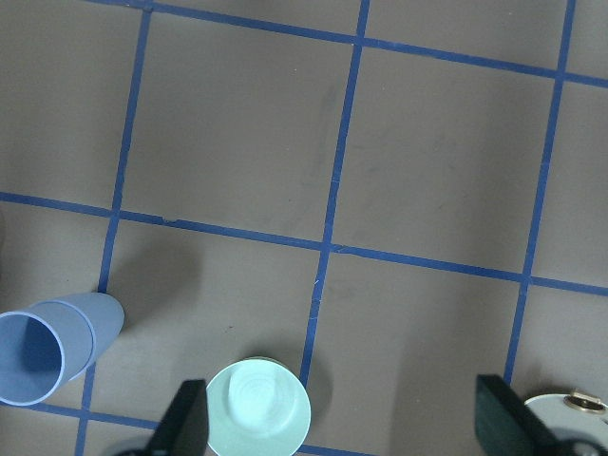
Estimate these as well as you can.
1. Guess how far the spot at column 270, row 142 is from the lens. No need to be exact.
51 centimeters.
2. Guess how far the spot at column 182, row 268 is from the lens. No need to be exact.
51 centimeters.
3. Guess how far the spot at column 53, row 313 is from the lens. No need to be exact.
39 centimeters.
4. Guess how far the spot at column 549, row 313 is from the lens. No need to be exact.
52 centimeters.
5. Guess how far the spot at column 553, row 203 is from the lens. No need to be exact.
51 centimeters.
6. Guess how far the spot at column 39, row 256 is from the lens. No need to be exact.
51 centimeters.
